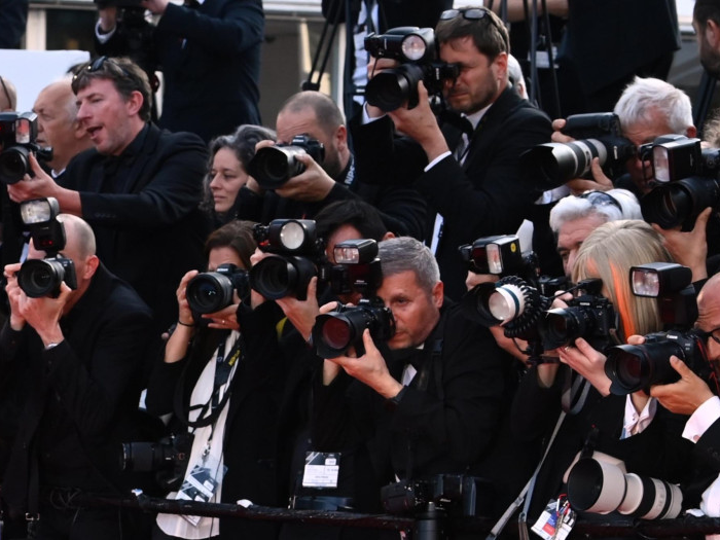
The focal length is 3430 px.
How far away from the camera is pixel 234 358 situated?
34.8ft

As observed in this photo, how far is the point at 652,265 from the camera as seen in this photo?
25.3ft

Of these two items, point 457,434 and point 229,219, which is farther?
point 229,219

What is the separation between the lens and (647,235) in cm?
881

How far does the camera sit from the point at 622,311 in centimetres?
861

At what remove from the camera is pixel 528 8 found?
13.5 meters

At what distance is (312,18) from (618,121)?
1471 cm

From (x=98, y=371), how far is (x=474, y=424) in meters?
2.21

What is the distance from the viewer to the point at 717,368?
26.9 feet

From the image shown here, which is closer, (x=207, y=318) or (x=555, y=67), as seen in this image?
(x=207, y=318)

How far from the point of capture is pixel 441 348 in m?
9.39

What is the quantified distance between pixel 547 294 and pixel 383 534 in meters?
1.30

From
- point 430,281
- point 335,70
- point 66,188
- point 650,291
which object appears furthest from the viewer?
point 335,70

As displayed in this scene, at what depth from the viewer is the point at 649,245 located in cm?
875

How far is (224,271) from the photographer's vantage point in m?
10.2

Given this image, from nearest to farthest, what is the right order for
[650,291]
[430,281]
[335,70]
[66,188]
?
[650,291], [430,281], [66,188], [335,70]

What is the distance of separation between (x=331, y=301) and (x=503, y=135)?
3.12ft

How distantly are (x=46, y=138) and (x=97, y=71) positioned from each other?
3.70 feet

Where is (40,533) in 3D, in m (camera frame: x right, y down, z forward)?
(-1.03, 0.85, 11.06)

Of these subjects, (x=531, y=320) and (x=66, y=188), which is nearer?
(x=531, y=320)

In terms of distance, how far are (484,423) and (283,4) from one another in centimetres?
1560

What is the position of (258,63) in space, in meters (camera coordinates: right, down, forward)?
(-0.43, -0.88, 14.64)

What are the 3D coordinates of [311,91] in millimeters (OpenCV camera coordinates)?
(-187, -685, 13151)
